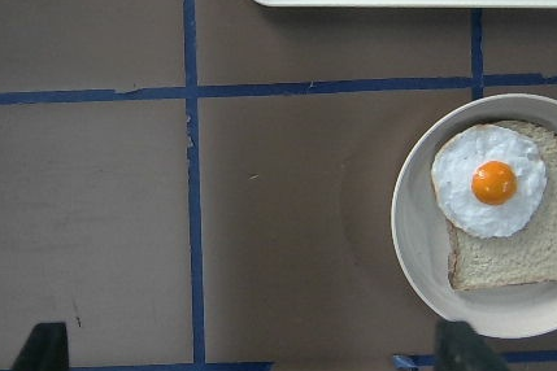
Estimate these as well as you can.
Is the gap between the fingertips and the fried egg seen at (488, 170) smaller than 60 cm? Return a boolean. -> True
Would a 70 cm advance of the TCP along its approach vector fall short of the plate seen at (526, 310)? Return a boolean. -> False
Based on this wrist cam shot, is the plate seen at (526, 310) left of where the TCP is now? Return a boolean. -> False
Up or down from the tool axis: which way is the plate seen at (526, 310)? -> Down
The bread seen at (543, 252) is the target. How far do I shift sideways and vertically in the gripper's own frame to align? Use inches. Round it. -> Right: 11 in, down: 3 in
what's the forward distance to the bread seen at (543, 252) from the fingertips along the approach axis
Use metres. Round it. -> 0.33 m
